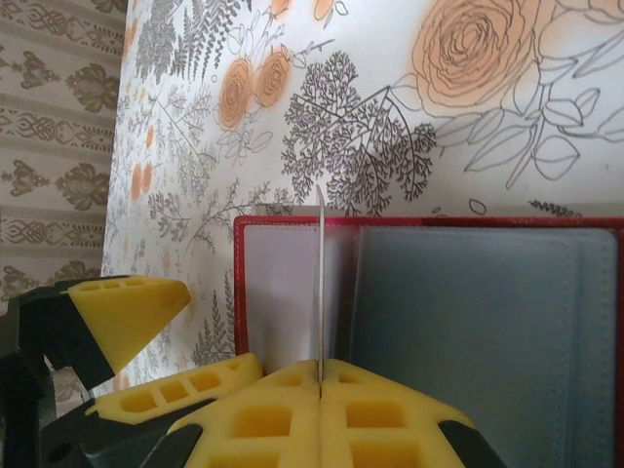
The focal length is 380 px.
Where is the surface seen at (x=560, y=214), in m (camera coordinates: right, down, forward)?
(0.054, -0.004, 0.083)

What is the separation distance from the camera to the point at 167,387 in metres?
0.133

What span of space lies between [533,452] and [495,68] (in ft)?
0.293

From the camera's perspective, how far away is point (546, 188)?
0.085 metres

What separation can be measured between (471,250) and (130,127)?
1.423 ft

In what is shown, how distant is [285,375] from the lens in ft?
0.266

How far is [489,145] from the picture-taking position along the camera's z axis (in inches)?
3.80

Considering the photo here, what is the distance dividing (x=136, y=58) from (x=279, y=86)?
12.96 inches

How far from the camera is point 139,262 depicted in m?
0.351

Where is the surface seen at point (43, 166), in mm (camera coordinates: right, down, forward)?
(-370, -92, 513)

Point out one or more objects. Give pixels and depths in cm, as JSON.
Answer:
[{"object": "card holder", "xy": [468, 312], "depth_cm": 8.7}]

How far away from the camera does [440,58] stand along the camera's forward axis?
0.110 metres

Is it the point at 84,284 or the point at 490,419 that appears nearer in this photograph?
the point at 490,419

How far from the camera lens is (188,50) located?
0.285 m

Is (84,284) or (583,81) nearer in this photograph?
(583,81)

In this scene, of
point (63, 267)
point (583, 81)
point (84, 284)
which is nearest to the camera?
point (583, 81)

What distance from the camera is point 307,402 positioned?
0.229 ft

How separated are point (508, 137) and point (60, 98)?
23.74 inches
